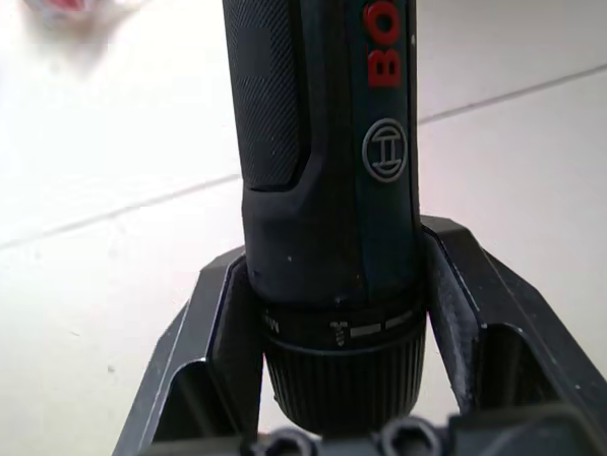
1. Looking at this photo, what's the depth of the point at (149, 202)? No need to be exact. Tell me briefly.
24cm or so.
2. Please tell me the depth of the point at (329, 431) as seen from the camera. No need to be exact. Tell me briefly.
8cm.
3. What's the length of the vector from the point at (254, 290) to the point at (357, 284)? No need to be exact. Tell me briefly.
About 2cm.
